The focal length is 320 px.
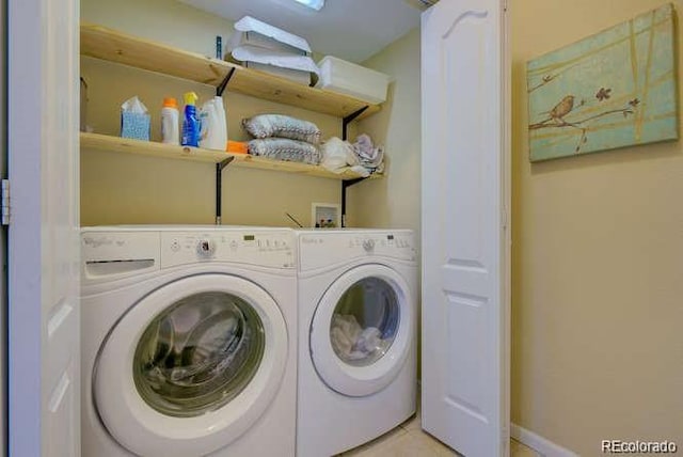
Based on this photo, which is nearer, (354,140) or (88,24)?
(88,24)

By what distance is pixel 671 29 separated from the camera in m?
1.02

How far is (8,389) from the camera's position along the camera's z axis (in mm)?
472

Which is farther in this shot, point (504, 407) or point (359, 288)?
point (359, 288)

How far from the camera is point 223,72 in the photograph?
164cm

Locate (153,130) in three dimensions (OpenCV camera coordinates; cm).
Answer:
(-96, -50, 164)

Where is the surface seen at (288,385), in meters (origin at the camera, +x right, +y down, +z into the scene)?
(-0.20, 0.59, 1.20)

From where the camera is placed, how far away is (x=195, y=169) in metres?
1.77

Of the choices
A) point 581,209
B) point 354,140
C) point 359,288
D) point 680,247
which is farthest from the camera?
point 354,140

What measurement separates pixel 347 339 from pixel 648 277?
3.83 feet

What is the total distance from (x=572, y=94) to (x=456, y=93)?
435 mm

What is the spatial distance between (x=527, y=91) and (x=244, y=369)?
1.65 m

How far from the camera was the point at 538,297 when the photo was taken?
4.56 feet

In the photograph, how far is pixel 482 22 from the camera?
128cm

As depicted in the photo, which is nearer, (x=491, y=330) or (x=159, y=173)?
(x=491, y=330)

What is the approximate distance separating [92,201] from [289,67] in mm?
1162

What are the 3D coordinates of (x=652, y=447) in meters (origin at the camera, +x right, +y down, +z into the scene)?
(1.05, 0.74, 1.08)

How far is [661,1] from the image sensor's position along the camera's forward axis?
1.05 metres

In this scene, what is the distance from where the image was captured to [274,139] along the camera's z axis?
172 cm

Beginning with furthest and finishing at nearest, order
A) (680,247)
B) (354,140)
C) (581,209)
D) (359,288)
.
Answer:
(354,140) > (359,288) > (581,209) > (680,247)

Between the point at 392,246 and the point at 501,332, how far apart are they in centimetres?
56

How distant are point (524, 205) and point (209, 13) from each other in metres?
1.95

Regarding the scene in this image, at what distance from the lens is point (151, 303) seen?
946 mm
